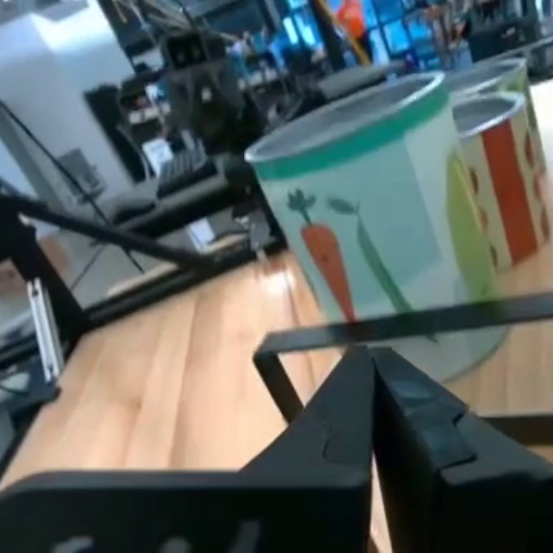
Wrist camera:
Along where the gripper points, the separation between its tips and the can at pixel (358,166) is 4 centimeters.
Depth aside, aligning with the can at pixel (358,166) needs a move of 0 centimeters left and 4 centimeters up.
